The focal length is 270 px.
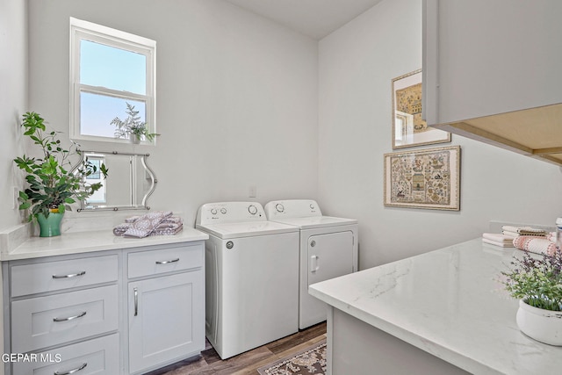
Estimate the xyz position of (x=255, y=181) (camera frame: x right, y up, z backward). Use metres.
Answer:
(-0.26, 0.06, -2.73)

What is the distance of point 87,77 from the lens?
2021mm

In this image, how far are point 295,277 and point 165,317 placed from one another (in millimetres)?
994

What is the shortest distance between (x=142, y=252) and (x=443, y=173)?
2.23m

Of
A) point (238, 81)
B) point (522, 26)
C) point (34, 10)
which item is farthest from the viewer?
point (238, 81)

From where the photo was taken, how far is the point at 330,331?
2.83ft

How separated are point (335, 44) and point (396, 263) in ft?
8.78

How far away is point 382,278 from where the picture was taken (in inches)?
38.2

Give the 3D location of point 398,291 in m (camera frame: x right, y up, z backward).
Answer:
(0.37, -0.33, -0.86)

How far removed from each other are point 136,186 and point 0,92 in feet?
3.19

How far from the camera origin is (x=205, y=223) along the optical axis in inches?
89.7

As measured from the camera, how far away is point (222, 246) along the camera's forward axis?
1.87 metres

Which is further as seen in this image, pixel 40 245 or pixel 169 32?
pixel 169 32

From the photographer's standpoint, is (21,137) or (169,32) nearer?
(21,137)

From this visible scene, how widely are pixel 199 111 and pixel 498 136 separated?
2235 mm

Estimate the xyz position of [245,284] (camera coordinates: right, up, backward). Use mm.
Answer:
(-260, -705, -1961)

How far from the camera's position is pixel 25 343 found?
1329mm

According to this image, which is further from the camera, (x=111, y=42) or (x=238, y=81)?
(x=238, y=81)

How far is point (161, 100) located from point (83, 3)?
796 millimetres

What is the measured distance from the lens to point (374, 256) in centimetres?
262

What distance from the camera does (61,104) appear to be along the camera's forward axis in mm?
1872

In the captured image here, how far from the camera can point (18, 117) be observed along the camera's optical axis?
157 cm

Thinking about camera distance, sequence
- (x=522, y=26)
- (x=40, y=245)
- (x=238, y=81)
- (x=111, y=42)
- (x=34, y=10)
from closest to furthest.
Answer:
(x=522, y=26) < (x=40, y=245) < (x=34, y=10) < (x=111, y=42) < (x=238, y=81)
